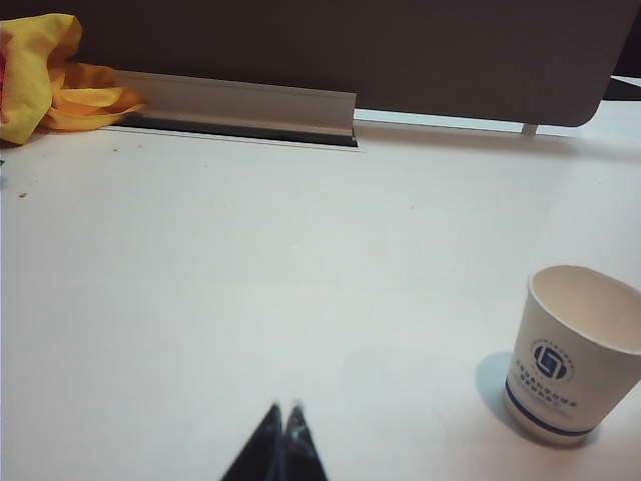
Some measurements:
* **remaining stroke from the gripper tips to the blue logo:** 12 centimeters.
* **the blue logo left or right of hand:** Right.
